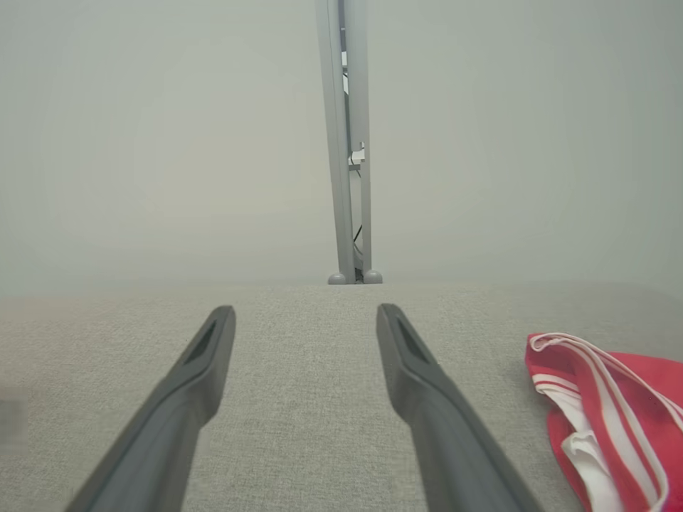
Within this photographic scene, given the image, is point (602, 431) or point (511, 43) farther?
point (511, 43)

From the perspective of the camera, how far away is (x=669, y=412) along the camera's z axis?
213 millimetres

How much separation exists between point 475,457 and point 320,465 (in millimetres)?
192

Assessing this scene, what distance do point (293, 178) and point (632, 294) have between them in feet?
1.763

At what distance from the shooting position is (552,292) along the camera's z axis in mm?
416

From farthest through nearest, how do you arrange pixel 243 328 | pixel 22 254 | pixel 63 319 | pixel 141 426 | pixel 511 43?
pixel 22 254
pixel 511 43
pixel 63 319
pixel 243 328
pixel 141 426

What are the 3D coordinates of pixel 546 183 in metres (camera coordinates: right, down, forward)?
(0.360, -0.128, 0.672)

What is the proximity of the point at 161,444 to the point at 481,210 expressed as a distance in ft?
2.348

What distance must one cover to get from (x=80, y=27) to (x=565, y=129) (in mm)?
865

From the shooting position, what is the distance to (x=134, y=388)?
287 millimetres

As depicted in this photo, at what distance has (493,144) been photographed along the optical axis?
2.138 ft

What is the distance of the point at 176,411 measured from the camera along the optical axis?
2.55 inches

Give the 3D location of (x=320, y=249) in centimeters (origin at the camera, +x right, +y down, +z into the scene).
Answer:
(-4.7, -1.5, 74.9)

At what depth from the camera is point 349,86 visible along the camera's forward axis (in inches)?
25.02

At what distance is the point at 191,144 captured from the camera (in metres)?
0.671

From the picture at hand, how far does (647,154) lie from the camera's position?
640mm

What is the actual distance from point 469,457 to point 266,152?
67.8 cm

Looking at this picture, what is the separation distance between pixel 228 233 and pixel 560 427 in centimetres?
65.6

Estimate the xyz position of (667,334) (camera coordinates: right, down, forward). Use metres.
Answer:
(0.301, 0.073, 0.342)

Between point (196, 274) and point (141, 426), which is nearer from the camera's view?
point (141, 426)

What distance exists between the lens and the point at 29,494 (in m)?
0.199

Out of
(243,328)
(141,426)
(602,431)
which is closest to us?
(141,426)

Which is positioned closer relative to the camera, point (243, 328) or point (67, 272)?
point (243, 328)
